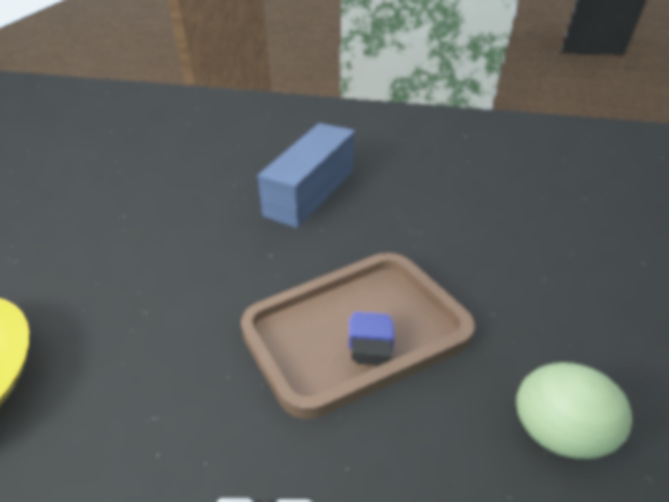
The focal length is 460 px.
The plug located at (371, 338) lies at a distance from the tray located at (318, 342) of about 3.4 cm.
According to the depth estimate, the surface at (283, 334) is 30.0 cm from the camera.
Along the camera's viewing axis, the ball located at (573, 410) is 23.2 cm out.
